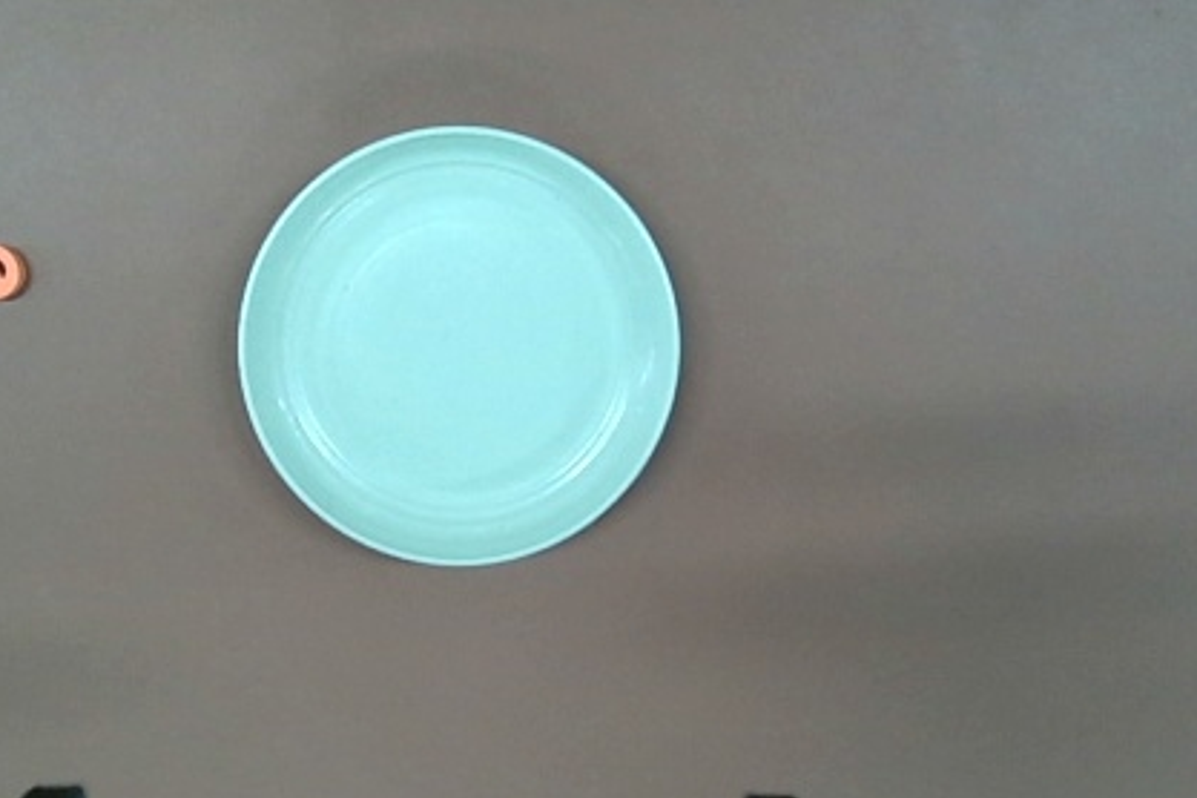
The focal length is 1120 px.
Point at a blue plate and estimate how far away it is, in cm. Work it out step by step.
Pixel: (463, 345)
Edge pixels: (304, 191), (615, 502)
Span in the image = sqrt((615 - 304)^2 + (502 - 191)^2) = 440 px
True span ≈ 19.8 cm
Depth = focal length * true span / span in the image = 1120 * 19.8 / 440 = 50.4 cm
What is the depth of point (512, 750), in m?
0.557
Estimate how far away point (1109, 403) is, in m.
0.531
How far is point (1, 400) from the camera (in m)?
0.529
